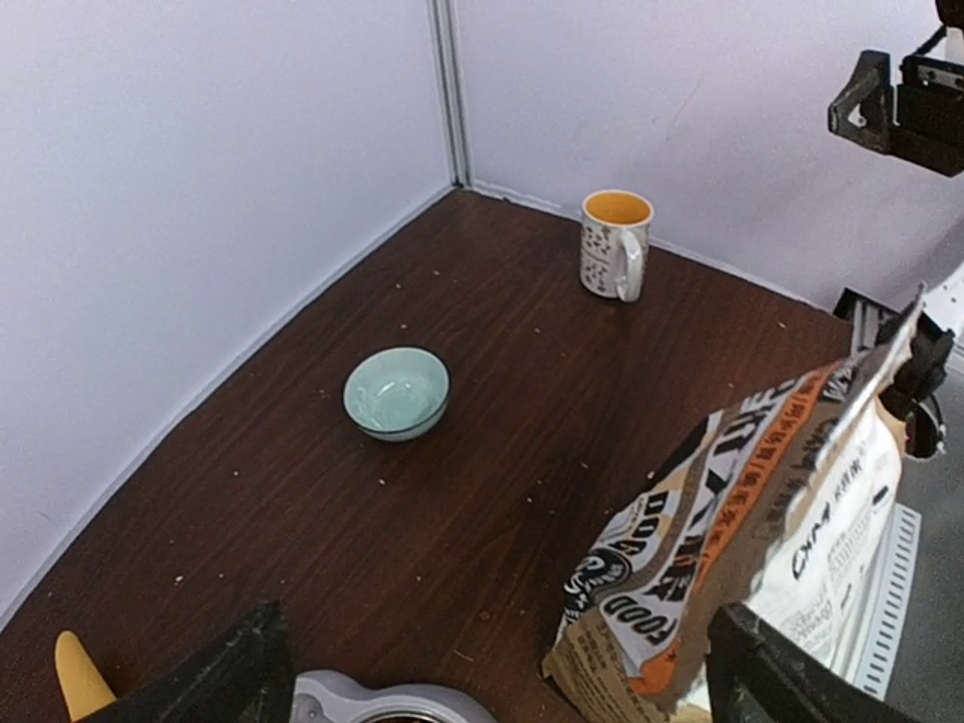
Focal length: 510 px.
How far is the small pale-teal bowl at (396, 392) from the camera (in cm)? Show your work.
True size ≈ 10.9 cm
Edges: (344, 393), (448, 393)
Apparent size = 448 − 344 = 104 px
Depth = focal length × true size / apparent size = 510 × 10.9 / 104 = 53.5 cm
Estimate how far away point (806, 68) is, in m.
0.472
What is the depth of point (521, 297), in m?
0.673
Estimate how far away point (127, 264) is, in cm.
46.8
